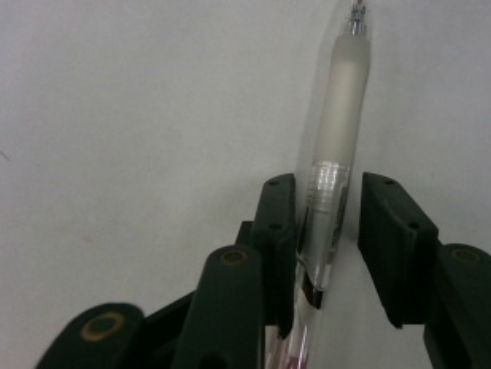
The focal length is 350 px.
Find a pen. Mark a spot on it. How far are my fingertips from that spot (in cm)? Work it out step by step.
Where the fingertips would meet: pixel (331, 198), depth ≈ 11.2 cm
Pen: pixel (350, 54), depth ≈ 10.8 cm
Ahead = object depth - fingertip depth = 10.8 - 11.2 = -0.4 cm
Right of the fingertips ≈ 0.6 cm
Down from the fingertips ≈ -4.5 cm
Distance = √(ahead² + right² + down²) = √((-0.4)² + 0.6² + (-4.5)²) = 4.6 cm
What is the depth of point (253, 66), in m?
0.111
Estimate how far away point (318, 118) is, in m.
0.112
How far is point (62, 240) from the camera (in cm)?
10.8
